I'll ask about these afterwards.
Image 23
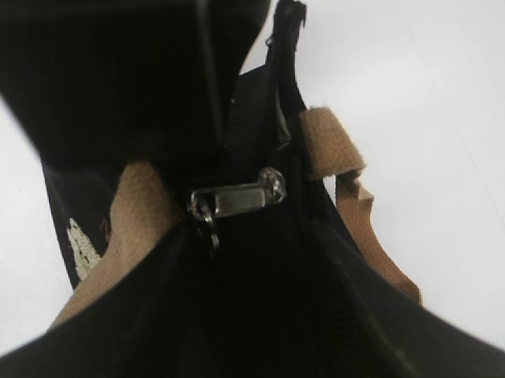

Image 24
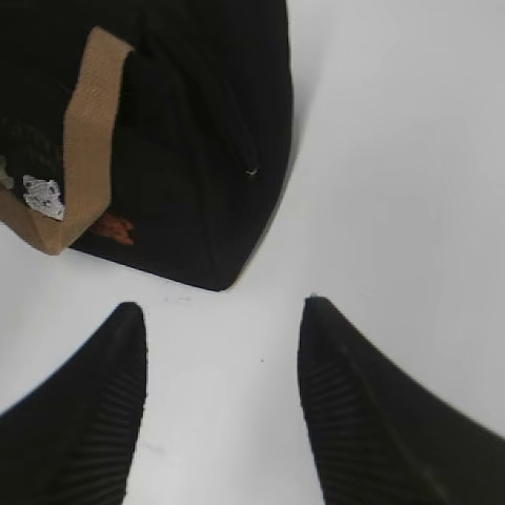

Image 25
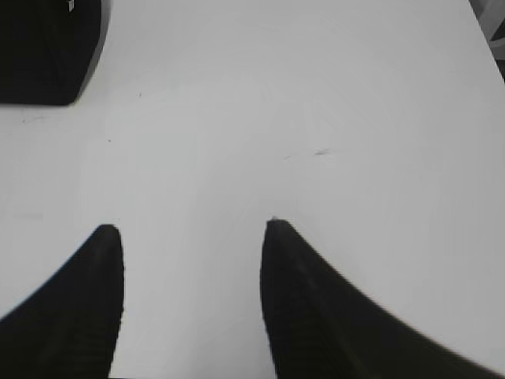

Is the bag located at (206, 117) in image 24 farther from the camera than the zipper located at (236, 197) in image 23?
Yes.

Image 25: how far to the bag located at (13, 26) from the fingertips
31.0 cm.

